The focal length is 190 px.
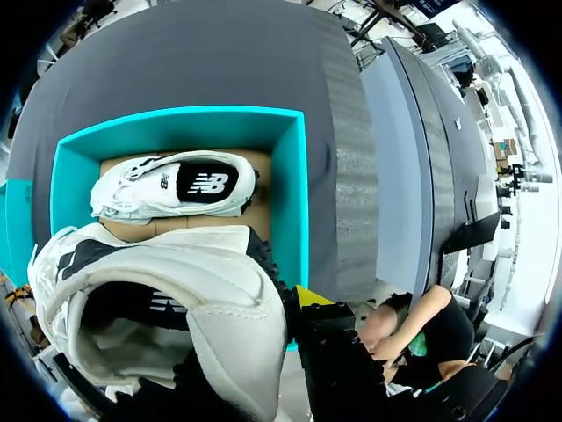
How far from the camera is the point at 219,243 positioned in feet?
0.358

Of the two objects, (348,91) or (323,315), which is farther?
(348,91)

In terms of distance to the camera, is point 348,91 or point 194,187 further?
point 348,91

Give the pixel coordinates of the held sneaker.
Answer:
(175, 299)

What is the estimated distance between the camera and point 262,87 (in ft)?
1.027

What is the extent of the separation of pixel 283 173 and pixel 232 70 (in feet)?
0.893

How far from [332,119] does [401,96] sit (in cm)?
51.5

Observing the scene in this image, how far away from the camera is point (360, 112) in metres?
0.375

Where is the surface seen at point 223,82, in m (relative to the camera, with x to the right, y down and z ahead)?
(-0.113, -0.269, 0.292)

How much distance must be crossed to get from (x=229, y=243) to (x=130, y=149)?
27.6 centimetres

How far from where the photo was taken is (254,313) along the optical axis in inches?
2.57

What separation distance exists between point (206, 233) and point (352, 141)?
0.373 metres

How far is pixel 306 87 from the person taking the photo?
33.8cm

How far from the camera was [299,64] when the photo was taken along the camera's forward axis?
0.332 m

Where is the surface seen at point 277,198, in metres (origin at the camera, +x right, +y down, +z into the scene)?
(-0.004, -0.026, 0.286)

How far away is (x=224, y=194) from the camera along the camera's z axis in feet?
0.832

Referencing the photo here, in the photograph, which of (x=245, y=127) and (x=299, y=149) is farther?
(x=245, y=127)

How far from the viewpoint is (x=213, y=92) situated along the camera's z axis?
0.289 metres
